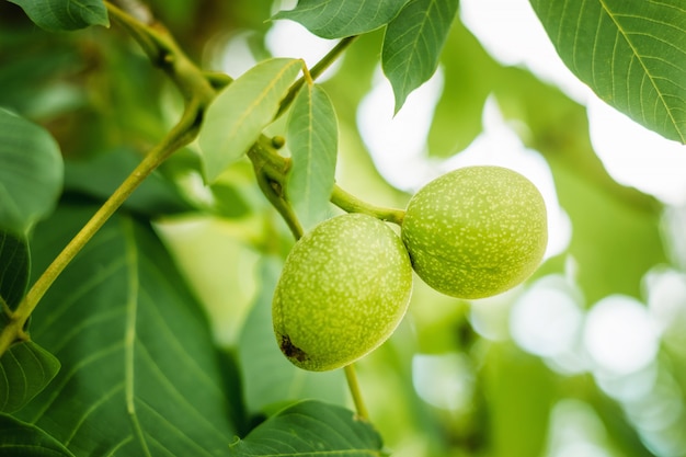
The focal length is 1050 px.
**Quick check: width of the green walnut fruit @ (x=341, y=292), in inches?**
1.5 in

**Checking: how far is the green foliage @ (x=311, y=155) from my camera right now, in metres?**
0.297 m

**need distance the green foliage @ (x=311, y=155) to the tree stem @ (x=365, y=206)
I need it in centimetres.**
3.9 cm

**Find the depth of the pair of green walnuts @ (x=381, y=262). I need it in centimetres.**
30.7 cm

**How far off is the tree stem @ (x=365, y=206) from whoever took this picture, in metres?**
0.329 m

